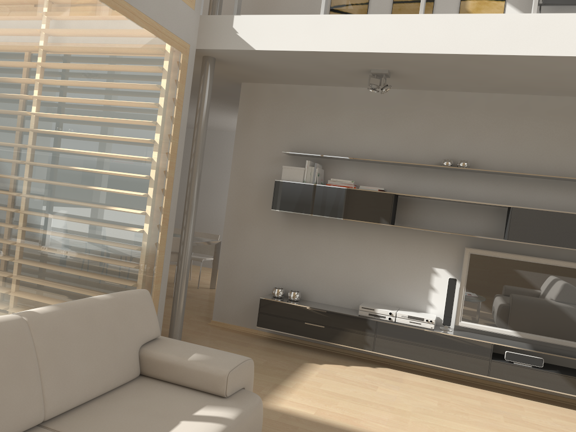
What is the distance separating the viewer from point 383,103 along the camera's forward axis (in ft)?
16.4

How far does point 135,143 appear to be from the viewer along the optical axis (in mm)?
3819

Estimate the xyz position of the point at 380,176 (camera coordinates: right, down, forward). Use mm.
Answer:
(925, -391, 4986)

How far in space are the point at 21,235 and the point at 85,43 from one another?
1.28 m

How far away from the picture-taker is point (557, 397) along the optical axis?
442cm

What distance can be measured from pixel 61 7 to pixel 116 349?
2.05 metres

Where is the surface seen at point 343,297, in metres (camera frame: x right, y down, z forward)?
(0.56, 0.83, 5.08)

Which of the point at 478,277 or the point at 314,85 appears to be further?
the point at 314,85

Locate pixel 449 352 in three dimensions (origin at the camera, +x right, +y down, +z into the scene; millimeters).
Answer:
(1440, 1224, 4456)

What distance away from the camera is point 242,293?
5446 millimetres

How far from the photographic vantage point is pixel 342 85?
16.6 feet

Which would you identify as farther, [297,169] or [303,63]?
[297,169]

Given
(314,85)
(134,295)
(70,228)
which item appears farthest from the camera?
(314,85)

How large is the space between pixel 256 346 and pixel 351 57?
112 inches

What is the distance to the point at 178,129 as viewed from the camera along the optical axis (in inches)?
171

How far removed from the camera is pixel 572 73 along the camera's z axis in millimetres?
3829

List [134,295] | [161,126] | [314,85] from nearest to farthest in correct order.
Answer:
[134,295]
[161,126]
[314,85]

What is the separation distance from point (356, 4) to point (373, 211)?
216 centimetres

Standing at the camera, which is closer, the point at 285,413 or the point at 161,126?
the point at 285,413

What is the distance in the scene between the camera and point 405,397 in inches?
158

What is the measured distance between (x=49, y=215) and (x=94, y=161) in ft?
1.70

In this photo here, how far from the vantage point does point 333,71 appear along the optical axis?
460 centimetres

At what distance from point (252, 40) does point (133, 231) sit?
6.22 ft
